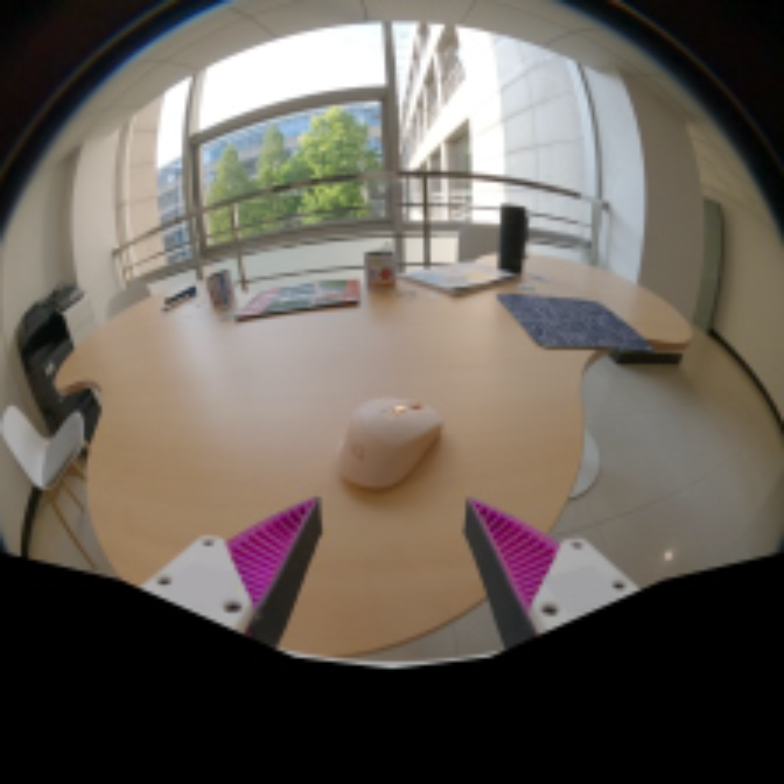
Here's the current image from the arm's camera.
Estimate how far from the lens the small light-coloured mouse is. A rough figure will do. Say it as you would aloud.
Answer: Twenty-five centimetres.
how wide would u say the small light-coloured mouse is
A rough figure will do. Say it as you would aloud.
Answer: Eight centimetres.
